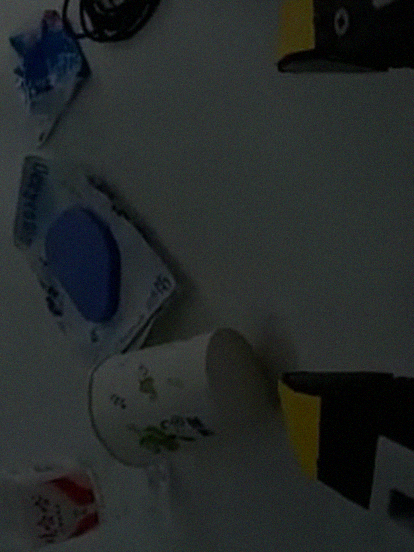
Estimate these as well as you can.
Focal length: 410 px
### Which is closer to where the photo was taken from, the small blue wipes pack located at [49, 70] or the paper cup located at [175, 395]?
The paper cup.

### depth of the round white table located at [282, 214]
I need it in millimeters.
215 mm or so.

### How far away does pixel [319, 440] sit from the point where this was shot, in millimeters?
It's roughly 97 mm from the lens.

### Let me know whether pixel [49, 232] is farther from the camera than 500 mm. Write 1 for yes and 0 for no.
0

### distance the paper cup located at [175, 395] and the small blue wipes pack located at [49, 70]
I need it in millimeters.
Close to 341 mm.

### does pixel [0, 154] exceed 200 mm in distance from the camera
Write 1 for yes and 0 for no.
1

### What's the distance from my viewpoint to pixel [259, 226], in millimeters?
Looks like 225 mm.

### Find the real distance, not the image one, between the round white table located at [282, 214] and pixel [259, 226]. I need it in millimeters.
16 mm

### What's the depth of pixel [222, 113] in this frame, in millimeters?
Looks like 236 mm.

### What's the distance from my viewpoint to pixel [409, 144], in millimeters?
Its depth is about 167 mm.

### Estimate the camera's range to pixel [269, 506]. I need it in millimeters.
Depth: 219 mm.

